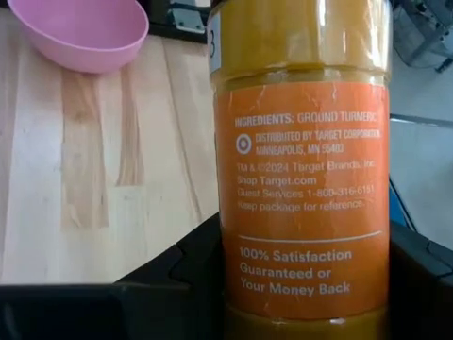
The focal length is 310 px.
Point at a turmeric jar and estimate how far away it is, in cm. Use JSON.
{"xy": [301, 161], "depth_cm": 6.2}
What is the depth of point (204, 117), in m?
0.47
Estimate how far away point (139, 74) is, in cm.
45.7
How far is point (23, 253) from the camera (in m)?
0.28
